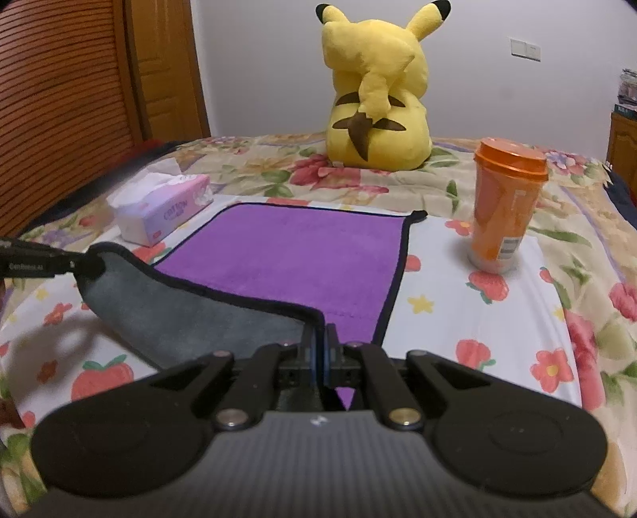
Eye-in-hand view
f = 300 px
Q1. quick check: the point at (370, 189) or the point at (467, 209) closer to cam? Format: JSON
A1. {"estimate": "point at (467, 209)"}

Q2. Is the point at (432, 350) more than 400 millimetres from where the picture was taken? Format: JSON
A2. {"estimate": false}

Q3. How far from the camera would you say the point at (264, 128) is? (in mm) Format: JSON
A3. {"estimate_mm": 1710}

Q4. Tell me how far into the scene the point at (295, 139) sits, measured from the camera. (in mm) Format: JSON
A4. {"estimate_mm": 893}

Q5. Depth reading at the point at (419, 428)? (in mm) Format: JSON
A5. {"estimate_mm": 53}

Q6. Give the 3D distance separating the point at (370, 189) and the point at (419, 428). (in mm) Format: JSON
A6. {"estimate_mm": 511}

Q7. Depth to the point at (454, 438), please. (in mm) Format: JSON
A7. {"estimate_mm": 46}

